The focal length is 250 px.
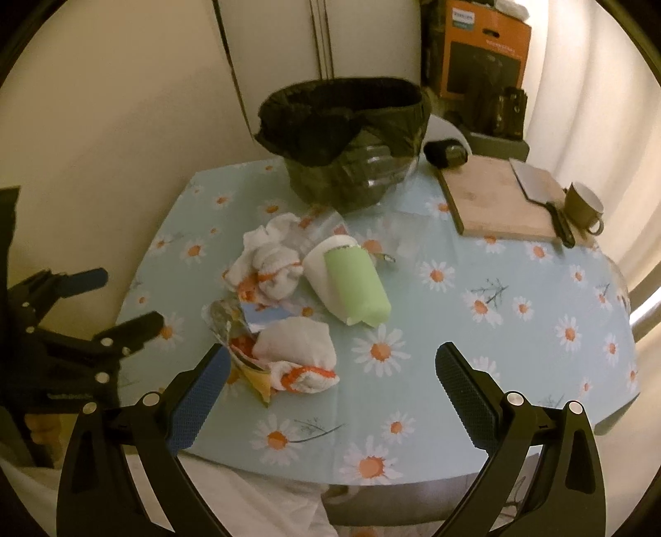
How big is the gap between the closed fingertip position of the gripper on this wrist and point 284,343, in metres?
0.134

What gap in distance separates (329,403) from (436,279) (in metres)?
0.211

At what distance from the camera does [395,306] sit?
1.016 ft

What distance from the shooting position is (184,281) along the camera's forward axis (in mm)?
366

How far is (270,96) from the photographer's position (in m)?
0.316

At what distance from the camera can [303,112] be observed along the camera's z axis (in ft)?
0.814

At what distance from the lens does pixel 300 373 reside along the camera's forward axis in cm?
22.8

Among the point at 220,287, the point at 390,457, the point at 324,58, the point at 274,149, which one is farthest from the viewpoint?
the point at 324,58

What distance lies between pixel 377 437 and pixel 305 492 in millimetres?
101

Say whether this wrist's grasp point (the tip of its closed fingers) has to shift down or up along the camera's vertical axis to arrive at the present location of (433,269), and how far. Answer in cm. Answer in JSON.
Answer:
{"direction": "up", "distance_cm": 4.4}

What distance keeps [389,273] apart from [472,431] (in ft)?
0.918

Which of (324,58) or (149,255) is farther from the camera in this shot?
(324,58)

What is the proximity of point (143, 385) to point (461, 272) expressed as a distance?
0.484 meters

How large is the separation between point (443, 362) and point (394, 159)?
283 mm

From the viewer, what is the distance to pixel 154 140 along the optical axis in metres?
0.435

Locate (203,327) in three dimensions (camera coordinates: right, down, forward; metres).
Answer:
(-0.174, 0.073, 0.318)

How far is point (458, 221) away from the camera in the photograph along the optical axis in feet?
1.209

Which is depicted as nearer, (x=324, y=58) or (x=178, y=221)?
(x=178, y=221)

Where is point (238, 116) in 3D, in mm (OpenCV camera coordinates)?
(-368, -642, 840)

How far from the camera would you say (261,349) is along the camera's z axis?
10.00 inches

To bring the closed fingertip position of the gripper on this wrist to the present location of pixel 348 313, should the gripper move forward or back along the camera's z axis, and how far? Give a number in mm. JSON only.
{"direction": "forward", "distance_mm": 123}

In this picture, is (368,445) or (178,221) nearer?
(368,445)

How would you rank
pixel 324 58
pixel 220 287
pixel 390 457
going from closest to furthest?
pixel 390 457
pixel 220 287
pixel 324 58

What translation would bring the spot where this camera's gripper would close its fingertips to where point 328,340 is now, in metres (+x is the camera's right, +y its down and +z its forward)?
(-0.002, 0.032, 0.128)

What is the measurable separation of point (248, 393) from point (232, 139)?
0.888 meters

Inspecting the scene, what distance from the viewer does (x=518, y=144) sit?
760mm

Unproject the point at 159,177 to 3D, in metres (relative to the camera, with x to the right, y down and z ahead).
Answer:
(-0.403, -0.231, 0.473)
